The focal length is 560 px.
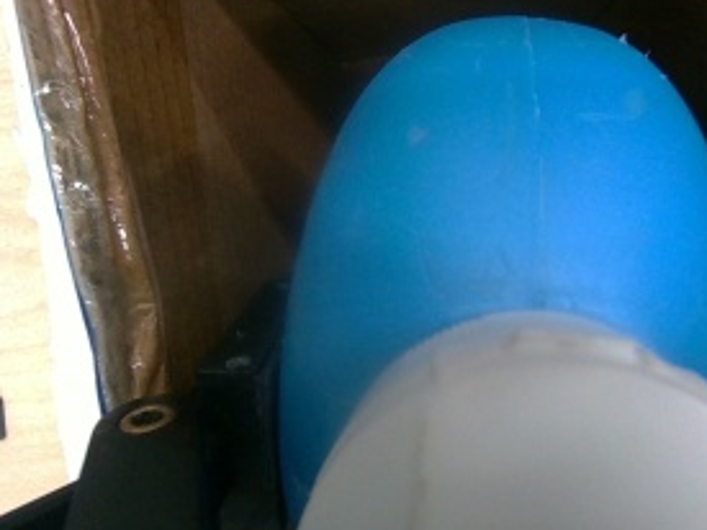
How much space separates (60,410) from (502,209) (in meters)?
0.274

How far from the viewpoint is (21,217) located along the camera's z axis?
0.885 ft

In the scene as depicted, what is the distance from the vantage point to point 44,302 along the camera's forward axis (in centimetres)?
27.4

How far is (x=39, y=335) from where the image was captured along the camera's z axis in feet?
0.913

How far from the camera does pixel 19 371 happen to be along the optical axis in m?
0.284

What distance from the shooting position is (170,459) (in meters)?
0.074

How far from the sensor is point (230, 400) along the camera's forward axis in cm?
8.4

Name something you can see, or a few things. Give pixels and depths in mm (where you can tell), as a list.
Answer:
- blue bottle (518, 222): 71 mm
- white cap (556, 459)

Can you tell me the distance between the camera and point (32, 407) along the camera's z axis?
0.938 feet

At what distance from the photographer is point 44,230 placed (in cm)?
26.1

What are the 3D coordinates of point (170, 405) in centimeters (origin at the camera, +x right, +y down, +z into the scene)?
(-2.6, 2.0, 8.4)

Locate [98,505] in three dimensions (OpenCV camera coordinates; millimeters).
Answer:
(-29, 28, 68)
